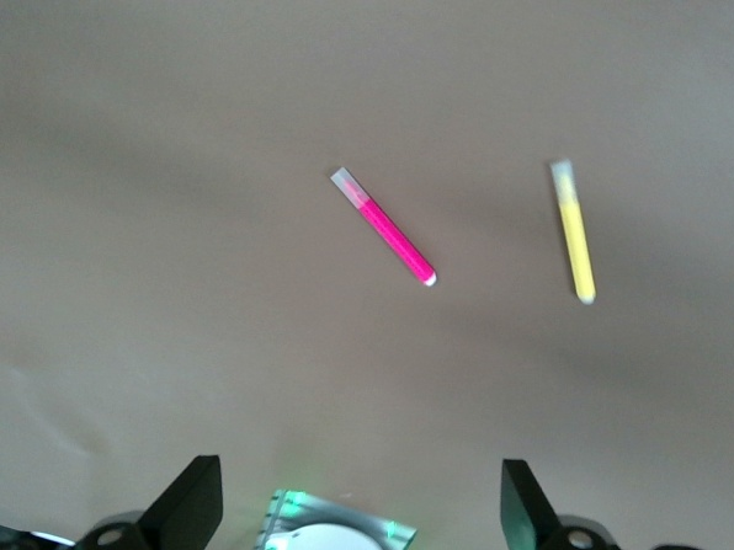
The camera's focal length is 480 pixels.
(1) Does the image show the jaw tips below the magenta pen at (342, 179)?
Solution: yes
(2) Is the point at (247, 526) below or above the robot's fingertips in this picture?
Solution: below
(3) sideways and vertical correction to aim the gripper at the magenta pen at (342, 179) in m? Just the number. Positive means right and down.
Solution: [-0.034, -0.132]
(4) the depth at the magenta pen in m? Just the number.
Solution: 0.413
